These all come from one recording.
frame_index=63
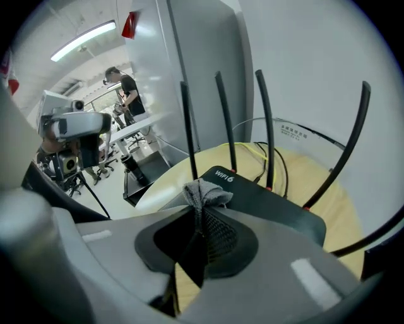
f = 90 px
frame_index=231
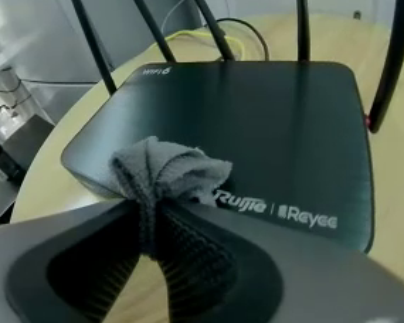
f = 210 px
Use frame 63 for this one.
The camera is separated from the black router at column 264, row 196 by 131 mm.
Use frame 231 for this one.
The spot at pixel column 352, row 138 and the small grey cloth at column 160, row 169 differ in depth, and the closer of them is the small grey cloth at column 160, row 169.
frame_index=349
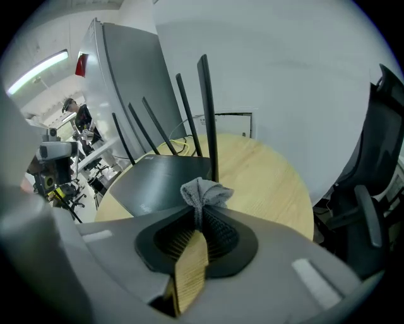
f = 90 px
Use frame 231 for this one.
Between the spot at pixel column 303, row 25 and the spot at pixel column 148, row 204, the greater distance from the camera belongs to the spot at pixel column 303, row 25.
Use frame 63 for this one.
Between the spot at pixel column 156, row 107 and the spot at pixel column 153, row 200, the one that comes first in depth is the spot at pixel column 153, row 200.
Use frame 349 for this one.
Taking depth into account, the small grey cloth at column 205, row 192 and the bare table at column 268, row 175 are 162 mm apart.
